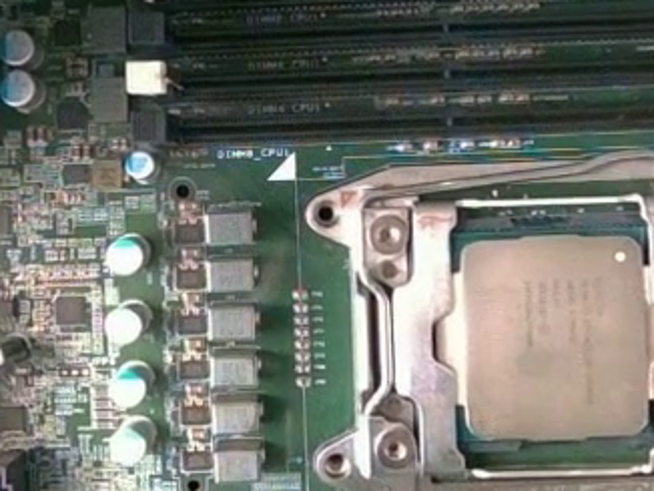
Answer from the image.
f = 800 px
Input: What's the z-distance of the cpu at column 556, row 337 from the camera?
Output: I'd say 168 mm.
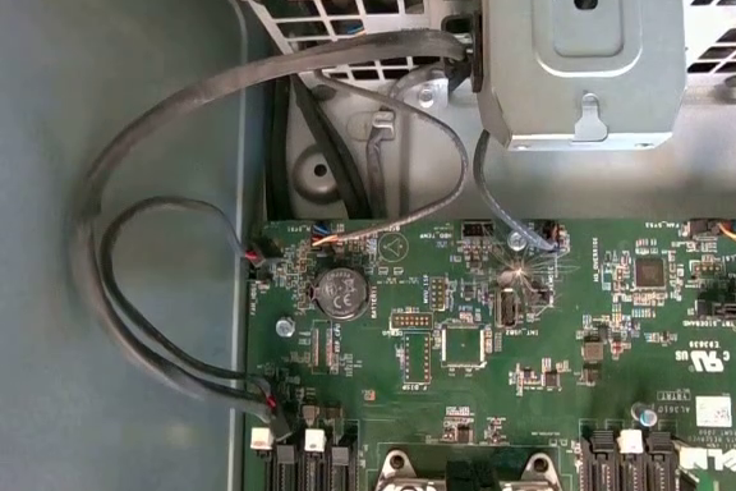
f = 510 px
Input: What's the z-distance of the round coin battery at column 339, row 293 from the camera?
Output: I'd say 202 mm.
